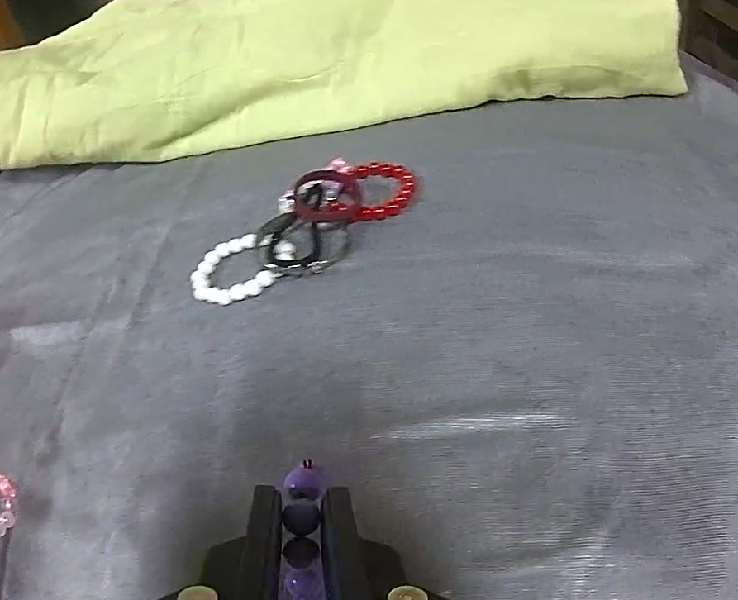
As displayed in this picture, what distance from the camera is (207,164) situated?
1.468 ft

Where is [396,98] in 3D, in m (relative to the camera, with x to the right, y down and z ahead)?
(0.028, -0.179, 0.427)

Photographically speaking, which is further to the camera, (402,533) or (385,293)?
(385,293)

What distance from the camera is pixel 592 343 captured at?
24.4 centimetres

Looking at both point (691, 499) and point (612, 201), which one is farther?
point (612, 201)

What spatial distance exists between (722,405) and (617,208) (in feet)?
0.506

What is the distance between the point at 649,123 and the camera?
15.13 inches

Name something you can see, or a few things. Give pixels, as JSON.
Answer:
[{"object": "purple bead bracelet", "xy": [302, 484]}]

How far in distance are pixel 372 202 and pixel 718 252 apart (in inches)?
9.46

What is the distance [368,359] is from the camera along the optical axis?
25.7 cm

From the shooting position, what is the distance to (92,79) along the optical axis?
0.432 m

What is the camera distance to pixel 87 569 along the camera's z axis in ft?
0.640

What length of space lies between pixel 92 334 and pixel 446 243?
24.6 centimetres

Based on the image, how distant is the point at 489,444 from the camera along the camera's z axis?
0.702 feet

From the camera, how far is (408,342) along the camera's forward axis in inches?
10.27

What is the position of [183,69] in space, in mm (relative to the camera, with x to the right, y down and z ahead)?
(-168, -227, 429)

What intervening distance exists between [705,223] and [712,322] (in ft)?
0.303

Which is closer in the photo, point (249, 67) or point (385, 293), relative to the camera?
point (385, 293)
